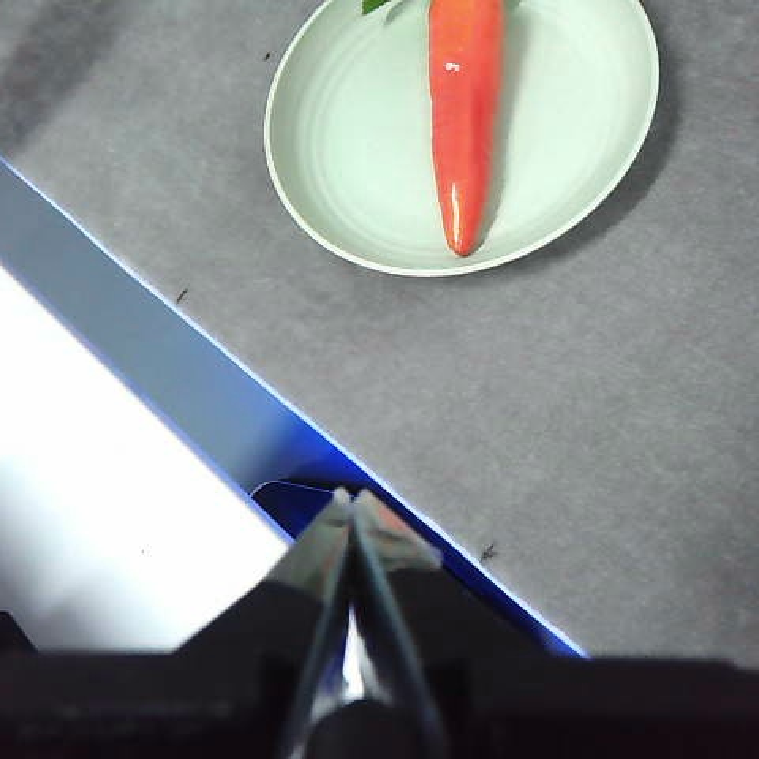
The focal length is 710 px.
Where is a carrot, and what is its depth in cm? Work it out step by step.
Pixel: (464, 119)
Edge pixels: (432, 128), (494, 128)
Size in pixels = 494 - 432 = 62 px
Physical size: about 3.1 cm
Depth = focal length * physical size / size in pixels = 710 * 3.1 / 62 = 35.5 cm
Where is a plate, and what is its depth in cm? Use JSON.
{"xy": [358, 143], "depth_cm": 39.7}
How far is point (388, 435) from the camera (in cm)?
34.7
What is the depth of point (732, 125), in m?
0.342
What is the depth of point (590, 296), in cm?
33.9
